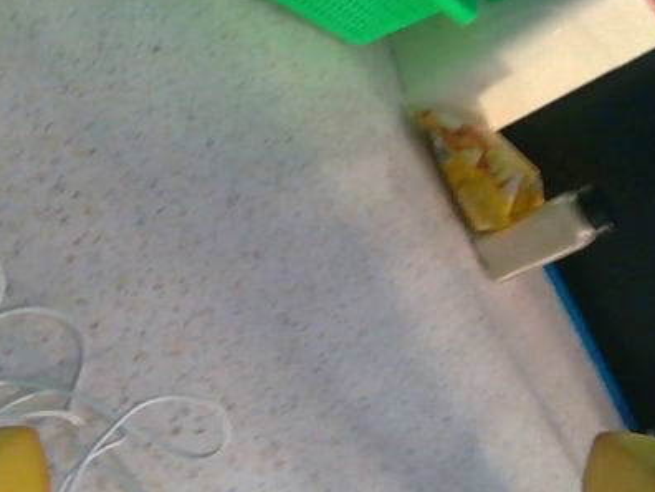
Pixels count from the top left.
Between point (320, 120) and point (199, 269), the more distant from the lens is point (320, 120).
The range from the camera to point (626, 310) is 681 millimetres.
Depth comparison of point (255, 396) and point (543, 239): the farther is point (543, 239).
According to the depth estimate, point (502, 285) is 564 millimetres from the camera.
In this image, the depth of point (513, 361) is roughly 520 millimetres.
